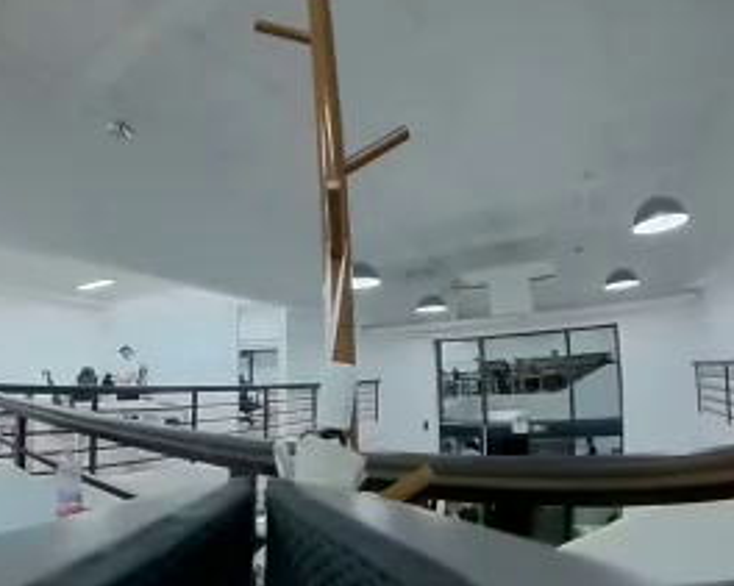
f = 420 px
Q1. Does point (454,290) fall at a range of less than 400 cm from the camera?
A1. no

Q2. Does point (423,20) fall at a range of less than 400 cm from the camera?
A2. yes

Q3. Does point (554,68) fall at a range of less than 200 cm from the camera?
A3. no

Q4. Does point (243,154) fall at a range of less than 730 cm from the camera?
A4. yes

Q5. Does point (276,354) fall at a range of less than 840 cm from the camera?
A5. yes

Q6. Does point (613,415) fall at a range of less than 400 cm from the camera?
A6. no

